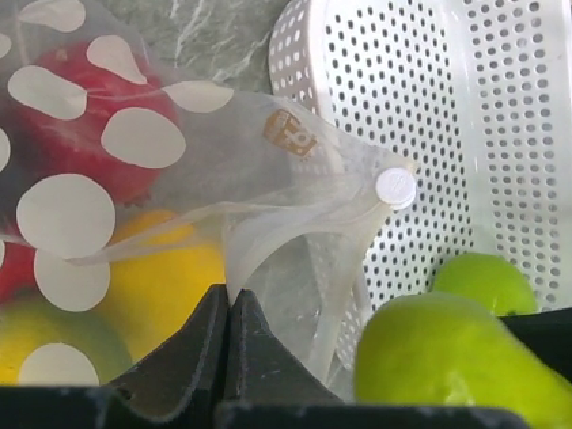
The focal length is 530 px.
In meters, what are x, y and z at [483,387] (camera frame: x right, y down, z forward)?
(0.067, 0.059, 0.183)

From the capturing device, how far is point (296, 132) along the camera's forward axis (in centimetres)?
23.0

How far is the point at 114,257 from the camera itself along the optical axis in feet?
0.605

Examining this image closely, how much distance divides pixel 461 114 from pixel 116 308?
1.243 ft

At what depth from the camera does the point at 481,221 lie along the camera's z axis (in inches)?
19.58

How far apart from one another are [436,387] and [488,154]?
33.7 cm

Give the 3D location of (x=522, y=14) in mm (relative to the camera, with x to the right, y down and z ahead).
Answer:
(180, -152, 419)

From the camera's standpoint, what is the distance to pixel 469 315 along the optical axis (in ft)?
0.654

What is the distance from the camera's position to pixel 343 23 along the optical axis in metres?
0.394

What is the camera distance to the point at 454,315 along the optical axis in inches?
7.83

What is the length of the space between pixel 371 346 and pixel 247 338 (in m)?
0.112

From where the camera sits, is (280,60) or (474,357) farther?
(280,60)

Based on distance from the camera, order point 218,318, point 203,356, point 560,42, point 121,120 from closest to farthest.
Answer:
point 203,356 < point 218,318 < point 121,120 < point 560,42

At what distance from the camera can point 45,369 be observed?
174mm

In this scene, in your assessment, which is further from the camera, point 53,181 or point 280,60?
point 280,60

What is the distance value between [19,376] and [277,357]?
126 mm

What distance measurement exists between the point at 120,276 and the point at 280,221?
0.059 m

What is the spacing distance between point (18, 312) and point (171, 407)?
5.33 inches

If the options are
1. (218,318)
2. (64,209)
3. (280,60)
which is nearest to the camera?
(218,318)

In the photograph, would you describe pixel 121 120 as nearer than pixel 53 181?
No

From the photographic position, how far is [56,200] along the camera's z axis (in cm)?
18.6

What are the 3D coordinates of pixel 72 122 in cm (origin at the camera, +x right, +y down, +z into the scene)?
(-8.2, -3.5, 20.2)

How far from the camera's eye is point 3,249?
7.05 inches
